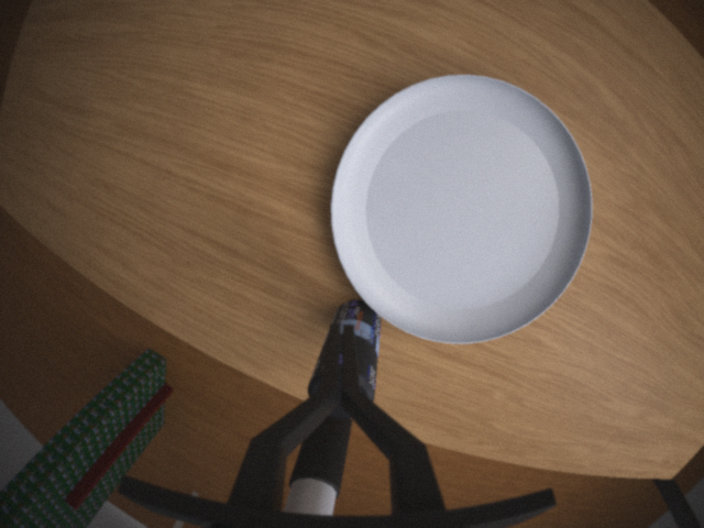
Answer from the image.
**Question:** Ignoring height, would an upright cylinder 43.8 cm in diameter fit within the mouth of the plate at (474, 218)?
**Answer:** no

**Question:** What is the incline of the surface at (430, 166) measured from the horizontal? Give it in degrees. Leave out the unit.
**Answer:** 0

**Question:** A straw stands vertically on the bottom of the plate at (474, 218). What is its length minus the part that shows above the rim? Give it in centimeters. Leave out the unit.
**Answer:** 2.2

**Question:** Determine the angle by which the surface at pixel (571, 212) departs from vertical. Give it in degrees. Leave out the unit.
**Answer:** 68

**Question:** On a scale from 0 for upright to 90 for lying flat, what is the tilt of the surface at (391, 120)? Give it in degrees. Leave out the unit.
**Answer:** 66

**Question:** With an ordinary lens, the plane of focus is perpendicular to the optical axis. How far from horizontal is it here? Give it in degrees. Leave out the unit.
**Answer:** 19

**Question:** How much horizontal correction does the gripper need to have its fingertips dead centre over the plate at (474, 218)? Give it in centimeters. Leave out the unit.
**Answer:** 9.9

